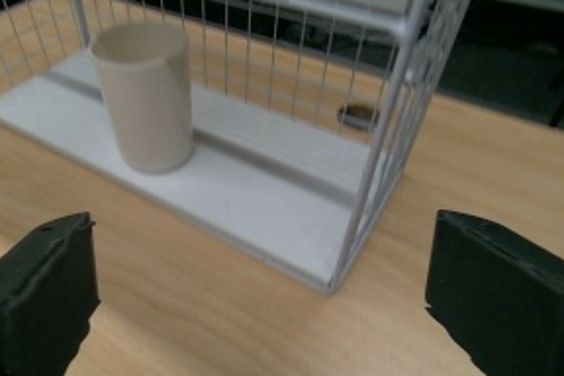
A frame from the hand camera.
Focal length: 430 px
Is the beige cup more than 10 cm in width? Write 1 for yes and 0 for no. 0
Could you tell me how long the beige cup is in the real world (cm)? About 12.0 cm
